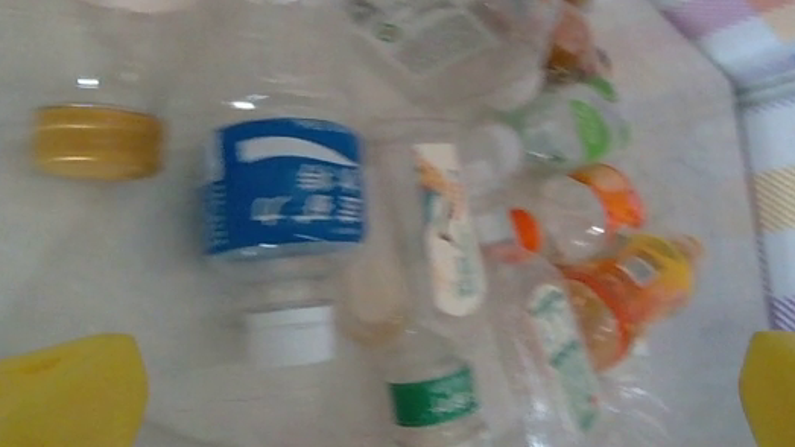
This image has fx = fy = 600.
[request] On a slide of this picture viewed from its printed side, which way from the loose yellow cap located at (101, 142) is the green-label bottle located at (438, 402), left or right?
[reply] right
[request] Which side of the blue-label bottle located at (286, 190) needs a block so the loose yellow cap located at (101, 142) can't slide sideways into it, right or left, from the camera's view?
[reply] left
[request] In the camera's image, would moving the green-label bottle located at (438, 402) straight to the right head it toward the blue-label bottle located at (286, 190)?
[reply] no
